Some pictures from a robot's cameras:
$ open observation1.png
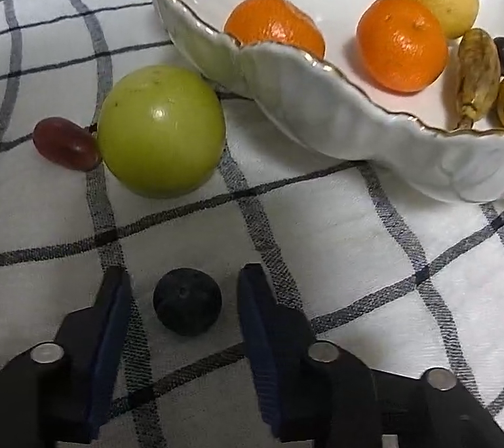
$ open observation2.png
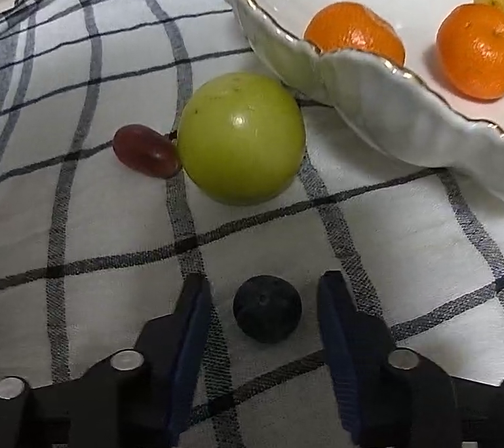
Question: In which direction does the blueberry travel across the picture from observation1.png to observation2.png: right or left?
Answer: Right.

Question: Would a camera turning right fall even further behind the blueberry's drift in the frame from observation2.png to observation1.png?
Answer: Yes.

